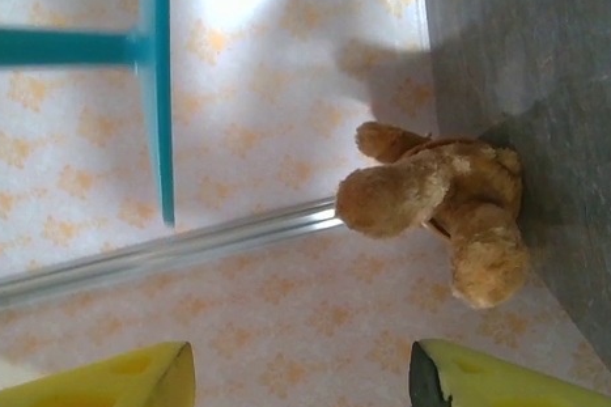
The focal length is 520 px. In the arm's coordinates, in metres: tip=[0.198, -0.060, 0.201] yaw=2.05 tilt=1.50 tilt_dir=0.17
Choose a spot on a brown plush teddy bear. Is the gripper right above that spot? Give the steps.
Brown plush teddy bear: pixel (457, 187)
Where the gripper would land: right of the image
Error right in the image ≈ 0.059 m (measured parallel to the ground, though from here the point appears left of the landing spot)
Error up in the image ≈ -0.377 m
Image right, in the arm's axes = (cos(yaw), sin(yaw)) = (cos(2.05), sin(2.05)) = (-0.461, 0.887)
Image up, in the arm's axes = (-sin(yaw), cos(yaw)) = (-0.887, -0.461)
Move = error right · image right + error up · image up = 0.059 · (-0.461, 0.887) + (-0.377) · (-0.887, -0.461) = (0.307, 0.226) m
Target = tip + move = (0.198, -0.060) + (0.307, 0.226) = (0.505, 0.166) m
Distance to move = √(0.307² + 0.226²) = 0.381 m
Lined up (within 0.02 m)? 0.381 ≥ 0.02, so no
